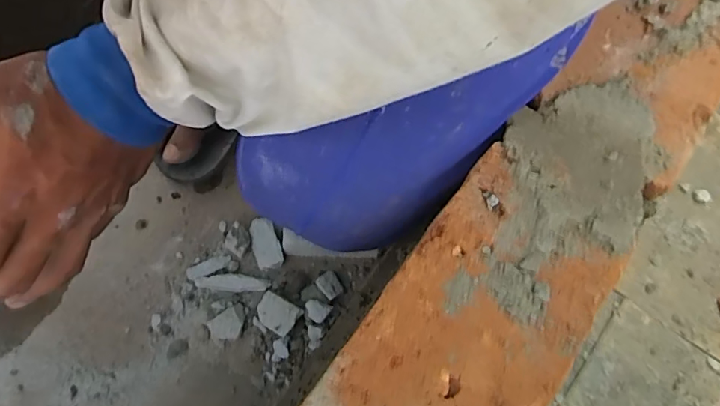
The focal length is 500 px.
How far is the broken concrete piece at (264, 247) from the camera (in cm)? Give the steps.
Edge pixels: (256, 218), (273, 268)
Actual size ≈ 5.5 cm
Size in pixels = sqrt((273 - 256)^2 + (268 - 218)^2) = 53 px
Distance = focal length * actual size / size in pixels = 500 * 5.5 / 53 = 51.9 cm
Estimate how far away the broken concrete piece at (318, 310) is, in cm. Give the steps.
Edge pixels: (304, 303), (329, 313)
Actual size ≈ 2.6 cm
Size in pixels = sqrt((329 - 304)^2 + (313 - 303)^2) = 27 px
Distance = focal length * actual size / size in pixels = 500 * 2.6 / 27 = 48.1 cm
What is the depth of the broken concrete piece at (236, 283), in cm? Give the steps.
Edge pixels: (194, 283), (269, 283)
Actual size ≈ 7.5 cm
Size in pixels = 269 - 194 = 75 px
Distance = focal length * actual size / size in pixels = 500 * 7.5 / 75 = 50.0 cm
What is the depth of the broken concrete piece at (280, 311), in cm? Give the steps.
Edge pixels: (258, 303), (294, 325)
Actual size ≈ 4.1 cm
Size in pixels = sqrt((294 - 258)^2 + (325 - 303)^2) = 42 px
Distance = focal length * actual size / size in pixels = 500 * 4.1 / 42 = 48.8 cm
